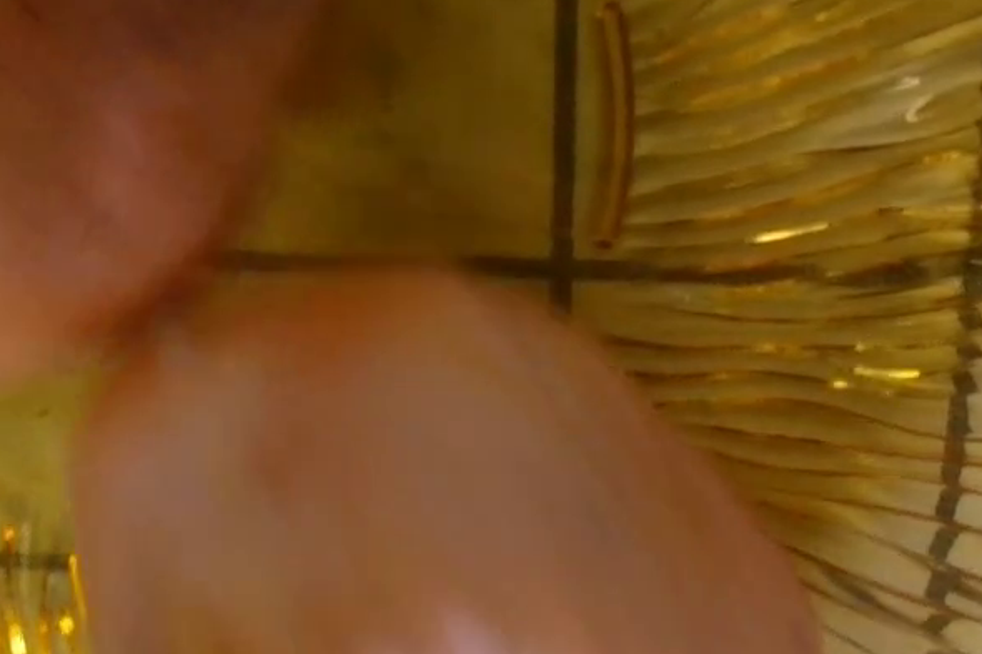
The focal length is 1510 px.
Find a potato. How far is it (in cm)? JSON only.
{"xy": [458, 624], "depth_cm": 12.5}
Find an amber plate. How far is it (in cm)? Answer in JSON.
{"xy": [947, 92], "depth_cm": 16.6}
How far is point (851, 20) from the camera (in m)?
0.164
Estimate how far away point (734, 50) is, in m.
0.166
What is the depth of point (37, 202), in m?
0.127
